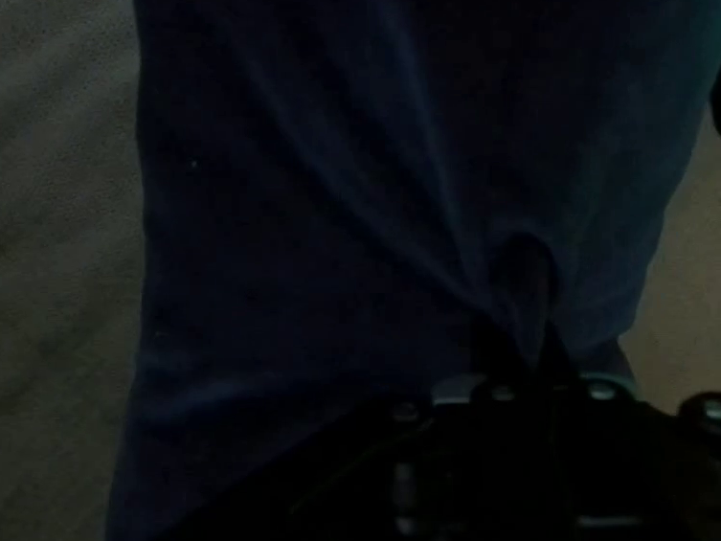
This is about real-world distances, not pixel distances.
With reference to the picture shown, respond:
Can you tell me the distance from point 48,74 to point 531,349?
1.199ft

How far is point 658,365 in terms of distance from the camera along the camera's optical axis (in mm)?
1132

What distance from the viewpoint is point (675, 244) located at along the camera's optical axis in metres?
1.15

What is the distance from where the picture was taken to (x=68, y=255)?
0.41 meters

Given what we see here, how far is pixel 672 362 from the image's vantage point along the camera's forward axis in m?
1.14

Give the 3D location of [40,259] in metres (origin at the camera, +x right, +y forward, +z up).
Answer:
(-0.179, 0.402, 0.006)

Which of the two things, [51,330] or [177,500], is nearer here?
[177,500]

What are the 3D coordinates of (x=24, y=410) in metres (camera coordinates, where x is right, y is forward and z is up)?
(-0.186, 0.398, -0.078)

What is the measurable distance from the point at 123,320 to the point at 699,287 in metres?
1.04

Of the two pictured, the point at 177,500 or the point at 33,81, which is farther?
the point at 33,81

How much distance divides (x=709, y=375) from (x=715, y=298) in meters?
0.13

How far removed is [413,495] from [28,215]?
1.141 ft

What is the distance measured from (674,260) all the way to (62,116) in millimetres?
1020

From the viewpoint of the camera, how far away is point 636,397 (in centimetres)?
12.4

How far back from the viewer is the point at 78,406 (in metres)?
0.41

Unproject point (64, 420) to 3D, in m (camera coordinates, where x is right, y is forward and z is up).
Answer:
(-0.167, 0.405, -0.085)

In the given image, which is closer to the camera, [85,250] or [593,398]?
[593,398]

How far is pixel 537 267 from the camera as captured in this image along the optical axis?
135 mm

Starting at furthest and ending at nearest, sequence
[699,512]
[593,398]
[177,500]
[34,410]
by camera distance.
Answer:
[34,410] → [177,500] → [593,398] → [699,512]

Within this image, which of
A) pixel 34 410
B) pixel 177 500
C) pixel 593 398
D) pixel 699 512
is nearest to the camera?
pixel 699 512

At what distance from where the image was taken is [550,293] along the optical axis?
135mm

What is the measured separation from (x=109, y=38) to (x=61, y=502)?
0.27 metres

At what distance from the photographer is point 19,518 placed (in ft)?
1.30
